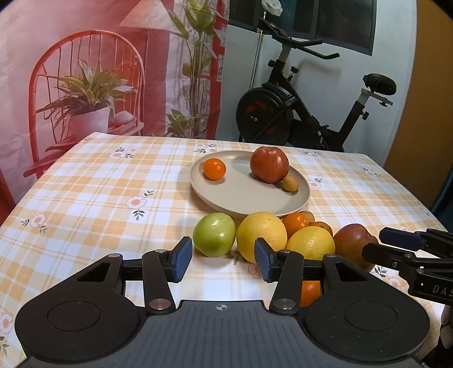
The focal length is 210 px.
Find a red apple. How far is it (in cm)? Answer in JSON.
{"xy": [269, 164], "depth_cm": 34.3}
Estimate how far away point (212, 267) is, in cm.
22.1
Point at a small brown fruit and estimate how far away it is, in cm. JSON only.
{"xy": [290, 183], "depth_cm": 34.0}
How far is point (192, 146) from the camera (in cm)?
47.6
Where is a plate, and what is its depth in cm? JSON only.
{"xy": [239, 194], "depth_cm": 33.1}
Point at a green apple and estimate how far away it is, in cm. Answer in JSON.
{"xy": [214, 233], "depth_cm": 21.3}
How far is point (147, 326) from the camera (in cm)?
4.6
